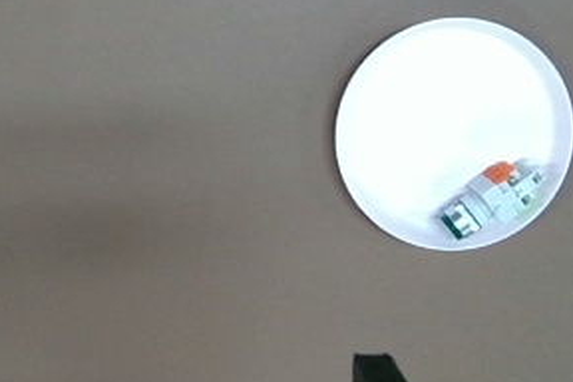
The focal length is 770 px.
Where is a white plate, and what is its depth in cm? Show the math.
Pixel: (458, 96)
Opposite edges: (454, 18), (454, 249)
Size in pixels = 249 - 18 = 231 px
Real size ≈ 18.3 cm
Distance = focal length · real size / size in pixels = 770 · 18.3 / 231 = 61.0 cm
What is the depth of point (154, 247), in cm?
64.2
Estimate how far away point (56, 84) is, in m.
0.63
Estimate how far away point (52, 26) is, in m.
0.63
